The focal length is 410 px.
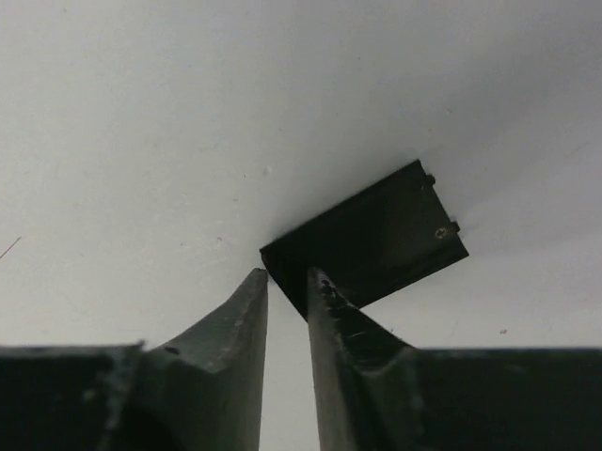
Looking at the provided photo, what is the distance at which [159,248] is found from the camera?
0.490ft

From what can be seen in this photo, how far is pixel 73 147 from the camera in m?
0.134

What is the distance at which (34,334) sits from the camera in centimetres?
16.7

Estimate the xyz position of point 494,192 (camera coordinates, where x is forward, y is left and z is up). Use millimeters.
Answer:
(138, -65, 11)

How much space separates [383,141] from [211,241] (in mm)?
70

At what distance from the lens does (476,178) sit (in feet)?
0.447

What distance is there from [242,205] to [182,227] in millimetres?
24

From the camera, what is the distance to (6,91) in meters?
0.127

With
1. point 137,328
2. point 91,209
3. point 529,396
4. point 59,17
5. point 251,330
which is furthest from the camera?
point 137,328

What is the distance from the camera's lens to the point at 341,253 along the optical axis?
5.72 inches

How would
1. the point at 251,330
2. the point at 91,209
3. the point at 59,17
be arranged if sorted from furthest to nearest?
1. the point at 91,209
2. the point at 59,17
3. the point at 251,330

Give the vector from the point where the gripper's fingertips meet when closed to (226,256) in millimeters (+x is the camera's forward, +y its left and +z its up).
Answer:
(1, 23, 6)

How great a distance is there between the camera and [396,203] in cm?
13.8

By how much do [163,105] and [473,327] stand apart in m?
0.141

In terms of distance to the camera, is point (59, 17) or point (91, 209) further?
point (91, 209)

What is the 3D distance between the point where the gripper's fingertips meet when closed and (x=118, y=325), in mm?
76

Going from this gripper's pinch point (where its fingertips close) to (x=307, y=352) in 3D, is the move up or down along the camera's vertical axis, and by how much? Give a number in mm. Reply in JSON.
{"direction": "down", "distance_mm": 35}

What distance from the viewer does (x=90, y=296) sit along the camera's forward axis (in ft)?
0.521

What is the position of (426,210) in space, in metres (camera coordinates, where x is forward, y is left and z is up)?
(0.139, -0.043, 0.005)

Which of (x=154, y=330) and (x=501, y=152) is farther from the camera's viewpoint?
(x=154, y=330)

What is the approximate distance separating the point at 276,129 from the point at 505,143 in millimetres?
74

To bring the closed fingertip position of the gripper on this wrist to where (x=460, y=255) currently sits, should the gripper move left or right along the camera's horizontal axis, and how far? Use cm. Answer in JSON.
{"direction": "right", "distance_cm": 6.2}

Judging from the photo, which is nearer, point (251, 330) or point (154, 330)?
point (251, 330)

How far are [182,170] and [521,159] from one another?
11.2 centimetres

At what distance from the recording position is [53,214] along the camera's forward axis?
145mm

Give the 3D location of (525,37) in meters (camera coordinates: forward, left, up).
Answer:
(0.119, -0.065, 0.055)
